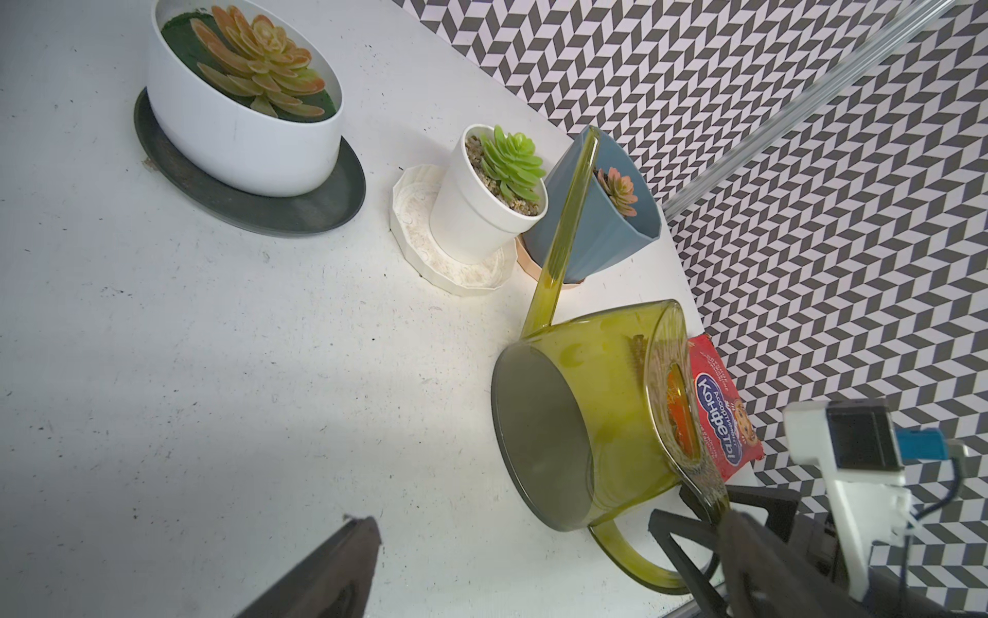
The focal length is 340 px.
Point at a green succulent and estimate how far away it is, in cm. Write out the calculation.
Position in the image: (512, 166)
Opposite edges: (493, 180), (534, 150)
Apparent size = √((534 - 493)² + (180 - 150)²) = 51 px
Actual size ≈ 4.8 cm
Distance from the camera = focal length · actual size / apparent size = 340 · 4.8 / 51 = 32.0 cm
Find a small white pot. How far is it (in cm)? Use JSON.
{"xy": [471, 222], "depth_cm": 30.9}
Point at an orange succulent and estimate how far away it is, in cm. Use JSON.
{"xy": [265, 63], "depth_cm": 21.0}
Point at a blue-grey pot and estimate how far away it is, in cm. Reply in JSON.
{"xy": [612, 237], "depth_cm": 37.4}
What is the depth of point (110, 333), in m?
0.178
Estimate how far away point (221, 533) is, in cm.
17.4
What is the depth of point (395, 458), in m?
0.243
